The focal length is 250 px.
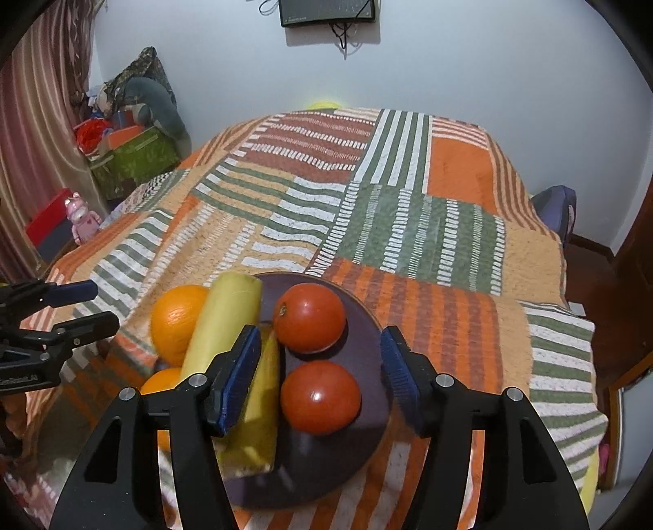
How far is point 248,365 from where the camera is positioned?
3.85 inches

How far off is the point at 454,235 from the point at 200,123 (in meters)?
1.50

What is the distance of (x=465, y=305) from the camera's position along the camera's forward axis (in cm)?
19.7

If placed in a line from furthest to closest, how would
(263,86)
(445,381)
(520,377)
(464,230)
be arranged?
(263,86)
(464,230)
(520,377)
(445,381)

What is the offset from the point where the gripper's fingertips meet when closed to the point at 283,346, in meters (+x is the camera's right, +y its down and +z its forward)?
(-0.029, 0.021, 0.055)

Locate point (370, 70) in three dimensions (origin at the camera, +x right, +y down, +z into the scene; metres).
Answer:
(0.222, -0.866, 0.821)

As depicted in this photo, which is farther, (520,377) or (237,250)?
(237,250)

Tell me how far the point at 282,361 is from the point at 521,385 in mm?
193

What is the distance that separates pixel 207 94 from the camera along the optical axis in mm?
1036

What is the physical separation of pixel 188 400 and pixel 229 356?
0.03 meters

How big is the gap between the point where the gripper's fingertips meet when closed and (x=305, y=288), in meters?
0.05

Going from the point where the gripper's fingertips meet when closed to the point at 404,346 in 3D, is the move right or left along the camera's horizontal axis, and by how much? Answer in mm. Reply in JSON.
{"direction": "right", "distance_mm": 34}

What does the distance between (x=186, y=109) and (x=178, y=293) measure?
152.0 centimetres

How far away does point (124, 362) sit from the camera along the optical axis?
174 mm

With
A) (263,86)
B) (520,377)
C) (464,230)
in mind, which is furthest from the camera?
(263,86)

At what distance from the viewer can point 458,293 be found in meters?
0.21

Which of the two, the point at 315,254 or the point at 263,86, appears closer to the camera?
the point at 315,254

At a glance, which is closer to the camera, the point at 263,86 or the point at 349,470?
the point at 349,470

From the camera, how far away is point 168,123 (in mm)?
1080

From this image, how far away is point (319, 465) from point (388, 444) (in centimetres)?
4.5

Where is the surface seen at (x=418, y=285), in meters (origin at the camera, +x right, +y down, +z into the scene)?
(0.095, 0.014, 0.231)

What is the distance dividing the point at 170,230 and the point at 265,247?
0.398ft

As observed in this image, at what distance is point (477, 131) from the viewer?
1.281 ft

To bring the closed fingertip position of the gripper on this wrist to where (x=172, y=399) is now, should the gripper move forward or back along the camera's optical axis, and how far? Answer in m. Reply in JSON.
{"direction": "back", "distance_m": 0.066}

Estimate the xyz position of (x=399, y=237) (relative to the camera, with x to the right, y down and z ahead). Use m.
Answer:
(0.094, -0.038, 0.283)

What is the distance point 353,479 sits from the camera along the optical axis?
114 millimetres

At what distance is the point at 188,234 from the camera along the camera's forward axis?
267mm
